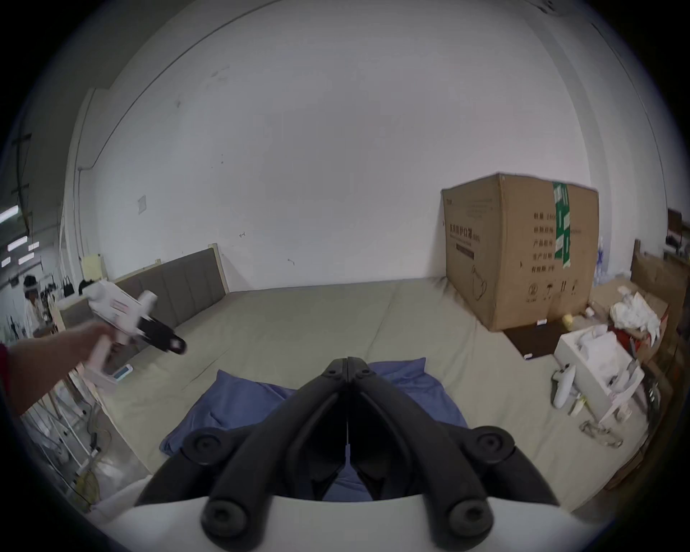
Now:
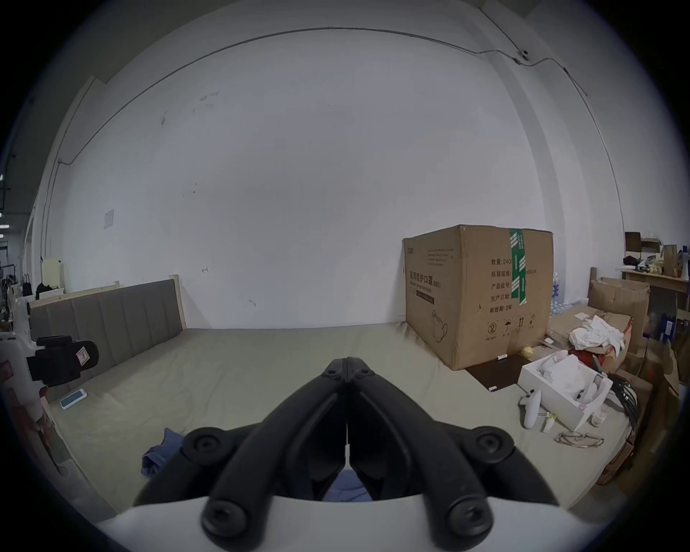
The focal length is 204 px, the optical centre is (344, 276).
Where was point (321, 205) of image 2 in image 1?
[352, 159]
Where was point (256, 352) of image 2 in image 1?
[295, 310]
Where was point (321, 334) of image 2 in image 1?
[359, 290]
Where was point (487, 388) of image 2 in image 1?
[523, 355]
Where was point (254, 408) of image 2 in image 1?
[288, 365]
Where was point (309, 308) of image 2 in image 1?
[347, 264]
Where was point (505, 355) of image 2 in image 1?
[544, 320]
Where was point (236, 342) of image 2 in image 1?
[276, 301]
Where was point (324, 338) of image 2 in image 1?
[362, 293]
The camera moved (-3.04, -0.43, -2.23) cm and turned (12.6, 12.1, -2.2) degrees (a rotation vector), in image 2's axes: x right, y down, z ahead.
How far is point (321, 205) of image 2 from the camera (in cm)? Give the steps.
Same point in image 1: (352, 159)
Lens distortion: too large to triangulate
Estimated depth ≈ 112.1 cm
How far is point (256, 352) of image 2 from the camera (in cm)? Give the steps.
Same point in image 1: (295, 310)
Lens distortion: too large to triangulate
Estimated depth ≈ 82.9 cm
